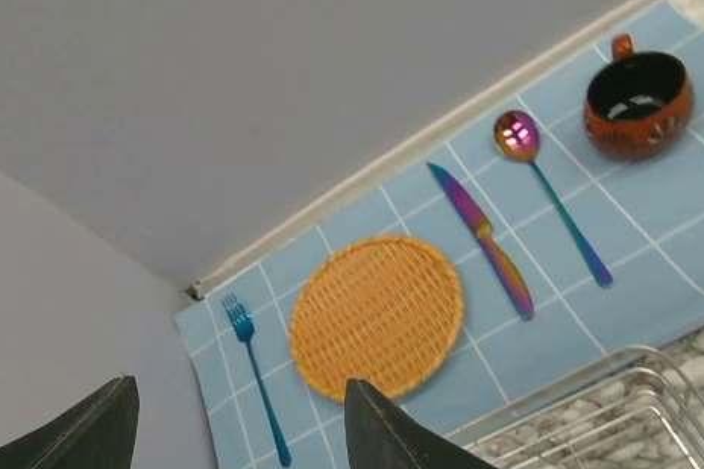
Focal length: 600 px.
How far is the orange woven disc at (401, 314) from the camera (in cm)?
61.4
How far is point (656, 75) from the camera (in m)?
0.493
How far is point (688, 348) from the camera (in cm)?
44.3
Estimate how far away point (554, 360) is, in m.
0.489
